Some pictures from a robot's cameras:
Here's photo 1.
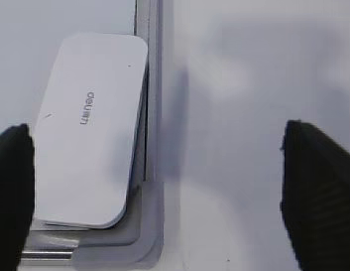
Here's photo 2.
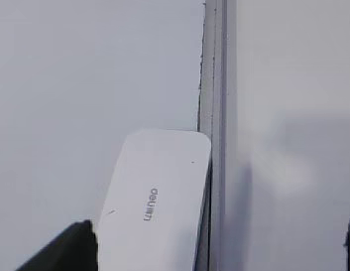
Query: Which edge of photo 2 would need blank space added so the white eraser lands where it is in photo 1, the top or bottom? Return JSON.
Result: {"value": "bottom"}
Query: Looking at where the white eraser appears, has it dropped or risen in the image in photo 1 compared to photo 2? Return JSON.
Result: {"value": "risen"}
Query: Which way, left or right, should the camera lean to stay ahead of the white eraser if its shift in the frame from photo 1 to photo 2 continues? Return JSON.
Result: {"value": "right"}
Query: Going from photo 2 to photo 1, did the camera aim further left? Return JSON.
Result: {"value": "no"}
